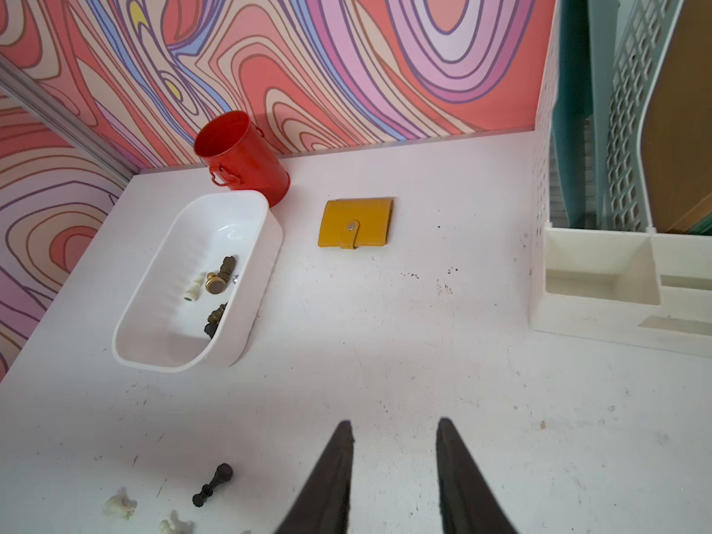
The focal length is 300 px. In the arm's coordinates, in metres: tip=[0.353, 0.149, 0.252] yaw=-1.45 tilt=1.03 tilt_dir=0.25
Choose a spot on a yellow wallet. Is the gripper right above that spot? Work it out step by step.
Yellow wallet: at (355, 223)
Going straight down, the gripper lands at: (450, 455)
Error right in the picture ≈ -0.113 m
Error up in the picture ≈ 0.270 m
Picture right, in the arm's axes = (cos(yaw), sin(yaw)) = (cos(-1.45), sin(-1.45)) = (0.121, -0.993)
Picture up, in the arm's axes = (-sin(yaw), cos(yaw)) = (0.993, 0.121)
Move = error right × picture right + error up × picture up = -0.113 × (0.121, -0.993) + 0.270 × (0.993, 0.121) = (0.254, 0.145) m
Target = tip + move = (0.353, 0.149) + (0.254, 0.145) = (0.607, 0.294) m
Distance to move = √(0.254² + 0.145²) = 0.292 m
Lined up (within 0.02 m)? 0.292 ≥ 0.02, so no
